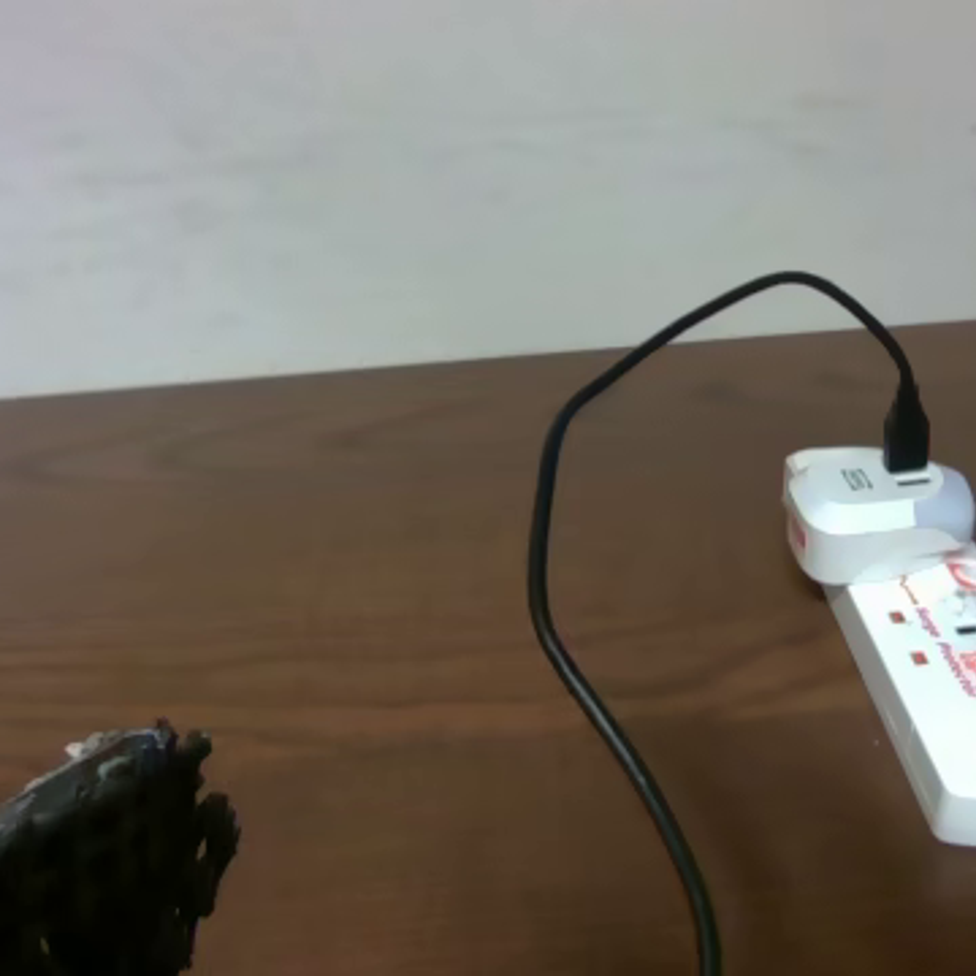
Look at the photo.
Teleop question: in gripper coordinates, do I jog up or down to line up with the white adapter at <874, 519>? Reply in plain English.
You'd move down.

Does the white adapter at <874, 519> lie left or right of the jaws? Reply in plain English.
I'm going with right.

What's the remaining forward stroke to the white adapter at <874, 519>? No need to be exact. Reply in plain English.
It's 23 cm.

